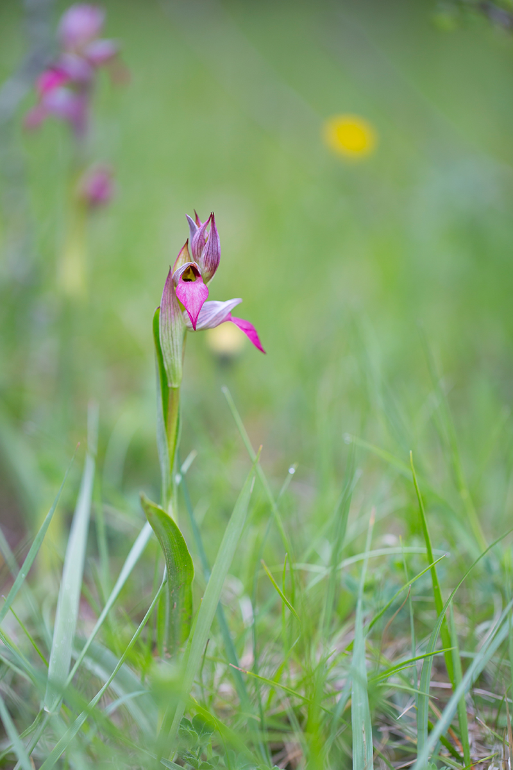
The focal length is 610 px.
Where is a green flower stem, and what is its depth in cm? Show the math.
Pixel: (172, 443)
Endpoints: (172, 515), (173, 387)
Span in pixels = √((173 − 172)² + (515 − 387)²) = 128 px
Real span ≈ 4.5 cm
Distance = focal length × real span ÷ span in pixels = 610 × 4.5 ÷ 128 = 21.4 cm
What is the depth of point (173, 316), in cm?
20.1
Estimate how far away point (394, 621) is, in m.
0.272
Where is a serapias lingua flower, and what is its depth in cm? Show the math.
Pixel: (195, 297)
Endpoints: (177, 386), (211, 214)
Span in pixels = √((211 − 177)² + (386 − 214)²) = 175 px
Real span ≈ 5.9 cm
Distance = focal length × real span ÷ span in pixels = 610 × 5.9 ÷ 175 = 20.6 cm
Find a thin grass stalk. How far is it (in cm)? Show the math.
Pixel: (435, 579)
Endpoints: (410, 452), (454, 685)
Span in pixels = √((454 − 410)² + (685 − 452)²) = 237 px
Real span ≈ 8.5 cm
Distance = focal length × real span ÷ span in pixels = 610 × 8.5 ÷ 237 = 21.9 cm
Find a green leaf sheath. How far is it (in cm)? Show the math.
Pixel: (165, 418)
Endpoints: (158, 307), (168, 505)
Span in pixels = √((168 − 158)² + (505 − 307)²) = 198 px
Real span ≈ 7.0 cm
Distance = focal length × real span ÷ span in pixels = 610 × 7.0 ÷ 198 = 21.6 cm
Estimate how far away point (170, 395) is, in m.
0.214
